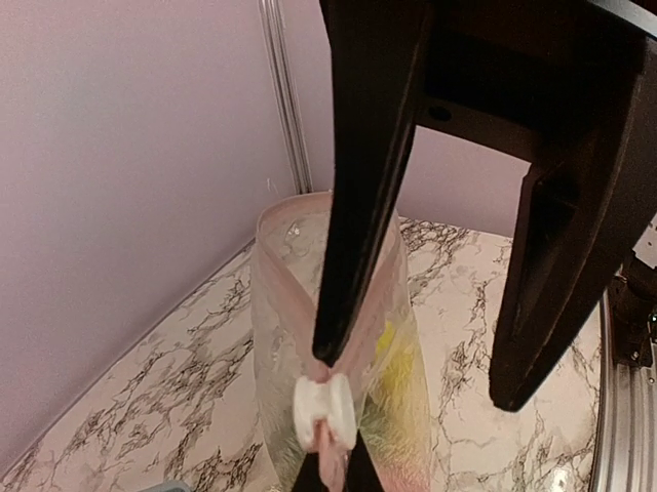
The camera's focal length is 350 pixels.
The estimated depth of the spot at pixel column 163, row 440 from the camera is 0.38 m.
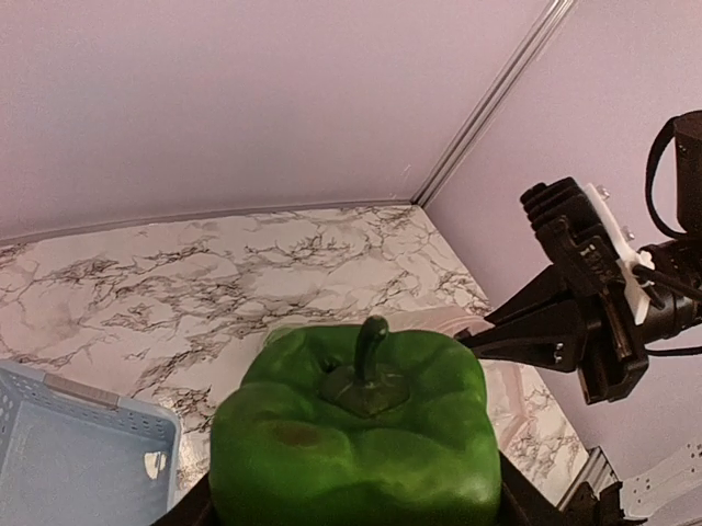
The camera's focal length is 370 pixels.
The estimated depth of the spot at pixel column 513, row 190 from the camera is 0.73 m.
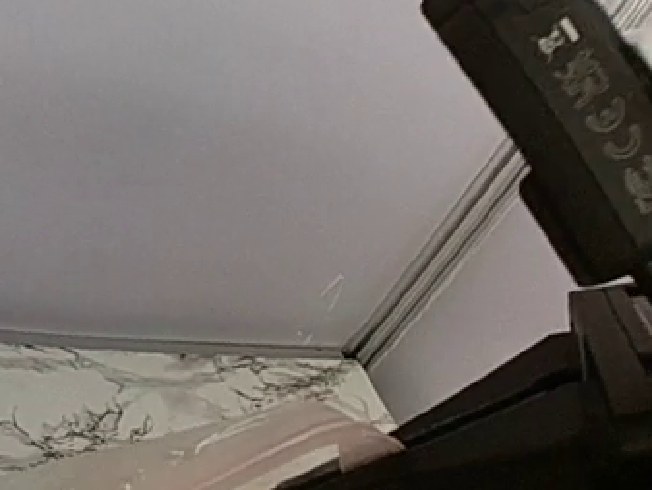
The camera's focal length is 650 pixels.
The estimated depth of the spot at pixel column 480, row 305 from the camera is 0.69 m.
